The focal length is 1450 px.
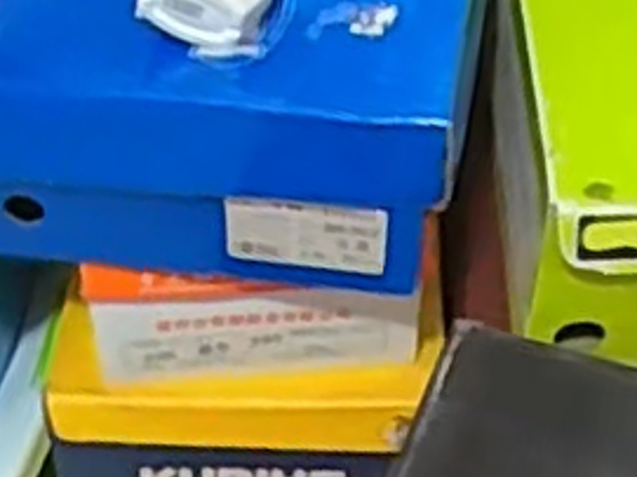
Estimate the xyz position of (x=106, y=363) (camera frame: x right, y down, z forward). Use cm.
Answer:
(-10.4, 6.1, 70.8)

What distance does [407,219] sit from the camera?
0.62 meters

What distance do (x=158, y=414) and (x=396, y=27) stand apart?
245 millimetres

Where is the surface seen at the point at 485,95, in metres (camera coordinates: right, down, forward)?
(0.092, -0.079, 0.799)

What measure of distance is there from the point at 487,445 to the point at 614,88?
0.37m

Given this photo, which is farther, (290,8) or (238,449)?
(238,449)

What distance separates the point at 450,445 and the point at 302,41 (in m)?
0.31

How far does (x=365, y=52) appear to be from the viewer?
621mm

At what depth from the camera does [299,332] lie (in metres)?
0.72

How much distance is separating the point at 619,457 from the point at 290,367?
1.311 ft

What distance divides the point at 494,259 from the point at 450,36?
0.528 ft

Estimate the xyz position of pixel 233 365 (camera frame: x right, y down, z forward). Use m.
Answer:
(-0.043, 0.064, 0.726)

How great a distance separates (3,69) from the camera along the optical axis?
61.7 cm

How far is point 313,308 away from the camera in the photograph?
2.359 feet

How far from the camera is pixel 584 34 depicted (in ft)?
2.31

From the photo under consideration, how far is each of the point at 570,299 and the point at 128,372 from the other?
0.22m

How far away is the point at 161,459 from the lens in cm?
76.8

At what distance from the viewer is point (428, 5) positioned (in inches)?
24.73

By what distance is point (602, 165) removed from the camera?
637mm
